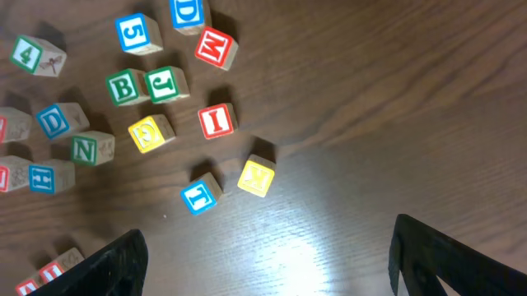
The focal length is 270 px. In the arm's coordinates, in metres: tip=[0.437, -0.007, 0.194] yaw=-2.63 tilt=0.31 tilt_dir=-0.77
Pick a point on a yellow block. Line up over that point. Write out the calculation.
Yellow block: pixel (257, 177)
Going straight down, the gripper lands at: (279, 155)
Offset right in the picture ≈ -0.021 m
Offset up in the picture ≈ -0.019 m
Picture right, in the arm's axes = (cos(yaw), sin(yaw)) = (cos(-2.63), sin(-2.63)) = (-0.872, -0.490)
Picture up, in the arm's axes = (-sin(yaw), cos(yaw)) = (0.490, -0.872)
Move = offset right × picture right + offset up × picture up = -0.021 × (-0.872, -0.490) + (-0.019) × (0.490, -0.872) = (0.009, 0.027) m
Target = tip + move = (0.437, -0.007) + (0.009, 0.027) = (0.446, 0.020) m
Length of the move = √(0.009² + 0.027²) = 0.028 m
Lined up to begin with (within 0.02 m)? 0.028 ≥ 0.02, so no
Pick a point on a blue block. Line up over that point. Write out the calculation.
Blue block: pixel (198, 198)
Going straight down, the gripper lands at: (279, 155)
Offset right in the picture ≈ -0.083 m
Offset up in the picture ≈ -0.044 m
Picture right, in the arm's axes = (cos(yaw), sin(yaw)) = (cos(-2.63), sin(-2.63)) = (-0.872, -0.490)
Picture up, in the arm's axes = (-sin(yaw), cos(yaw)) = (0.490, -0.872)
Move = offset right × picture right + offset up × picture up = -0.083 × (-0.872, -0.490) + (-0.044) × (0.490, -0.872) = (0.051, 0.079) m
Target = tip + move = (0.437, -0.007) + (0.051, 0.079) = (0.488, 0.072) m
Length of the move = √(0.051² + 0.079²) = 0.094 m
Lined up to begin with (within 0.02 m)? 0.094 ≥ 0.02, so no
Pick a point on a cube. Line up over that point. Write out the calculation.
Cube: pixel (137, 28)
Going straight down, the gripper lands at: (279, 155)
Offset right in the picture ≈ -0.135 m
Offset up in the picture ≈ 0.126 m
Picture right, in the arm's axes = (cos(yaw), sin(yaw)) = (cos(-2.63), sin(-2.63)) = (-0.872, -0.490)
Picture up, in the arm's axes = (-sin(yaw), cos(yaw)) = (0.490, -0.872)
Move = offset right × picture right + offset up × picture up = -0.135 × (-0.872, -0.490) + 0.126 × (0.490, -0.872) = (0.179, -0.044) m
Target = tip + move = (0.437, -0.007) + (0.179, -0.044) = (0.616, -0.051) m
Length of the move = √(0.179² + (-0.044)²) = 0.184 m
Lined up to begin with (within 0.02 m)? 0.184 ≥ 0.02, so no
